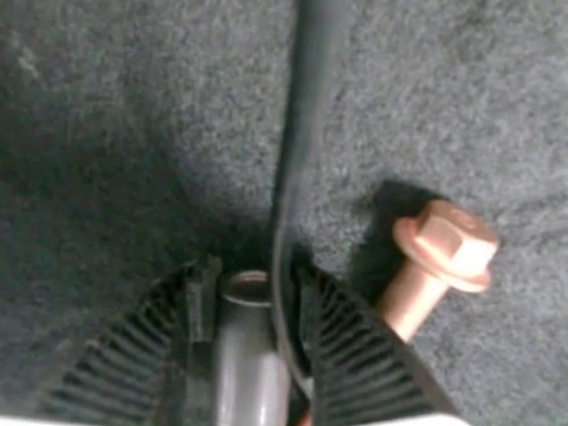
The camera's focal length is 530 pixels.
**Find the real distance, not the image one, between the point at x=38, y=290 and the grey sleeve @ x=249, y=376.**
0.057 meters

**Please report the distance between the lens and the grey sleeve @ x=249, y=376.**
0.123 meters

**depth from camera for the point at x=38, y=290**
0.133 meters

